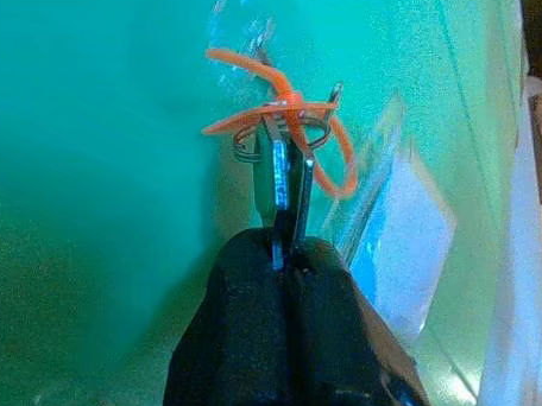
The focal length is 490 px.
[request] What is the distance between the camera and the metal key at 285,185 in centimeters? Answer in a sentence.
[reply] It's 9.0 cm away.
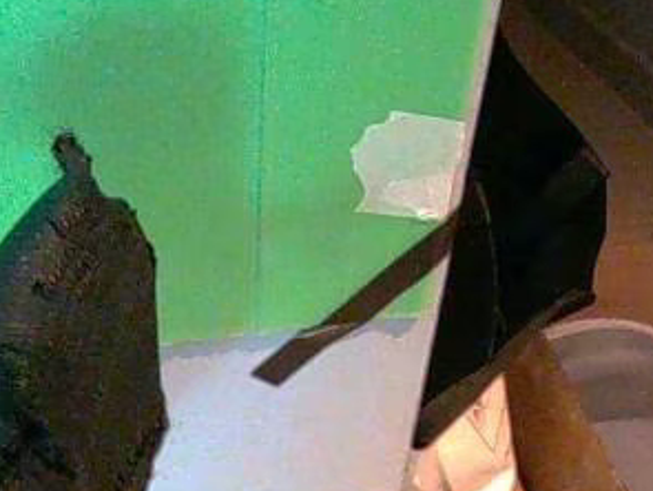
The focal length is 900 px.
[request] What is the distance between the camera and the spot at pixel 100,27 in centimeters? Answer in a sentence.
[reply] It's 27.9 cm away.
